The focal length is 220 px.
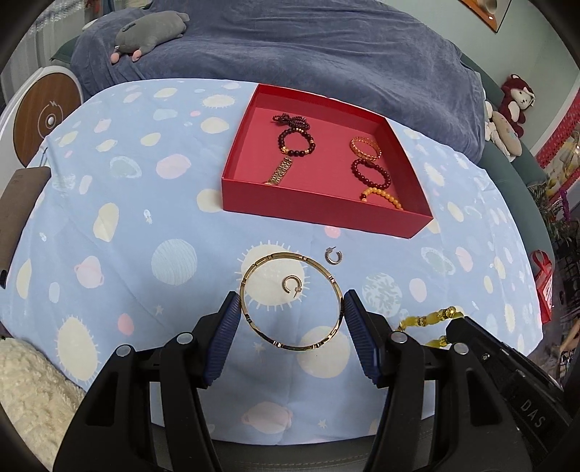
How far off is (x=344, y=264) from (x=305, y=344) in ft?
0.304

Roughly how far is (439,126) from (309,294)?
1114mm

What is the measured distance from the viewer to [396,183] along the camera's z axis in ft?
1.020

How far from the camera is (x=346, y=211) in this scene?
22.4 centimetres

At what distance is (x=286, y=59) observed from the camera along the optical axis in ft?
2.263

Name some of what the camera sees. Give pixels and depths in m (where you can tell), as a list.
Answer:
- fluffy cream cushion [32, 391]
- thin gold bangle [295, 346]
- red open box [326, 212]: 0.228 m
- gold watch band [280, 174]
- light blue planet-print cloth [127, 225]: 0.192 m
- grey plush toy [148, 31]

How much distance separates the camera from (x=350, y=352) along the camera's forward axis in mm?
182

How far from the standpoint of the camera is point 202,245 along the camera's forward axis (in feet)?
0.669

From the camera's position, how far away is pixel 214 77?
67.5 centimetres

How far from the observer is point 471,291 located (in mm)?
252

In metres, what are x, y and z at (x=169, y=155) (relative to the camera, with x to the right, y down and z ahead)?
(-0.163, -0.108, 0.254)

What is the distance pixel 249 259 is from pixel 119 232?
14.7cm

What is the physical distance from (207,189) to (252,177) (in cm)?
5.7

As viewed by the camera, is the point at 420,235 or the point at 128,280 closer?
the point at 128,280

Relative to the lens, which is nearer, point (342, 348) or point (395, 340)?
point (395, 340)

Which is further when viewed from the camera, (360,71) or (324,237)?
(360,71)

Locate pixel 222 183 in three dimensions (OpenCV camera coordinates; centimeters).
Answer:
(-6.2, -4.7, 19.3)

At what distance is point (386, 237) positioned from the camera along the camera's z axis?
0.260 metres
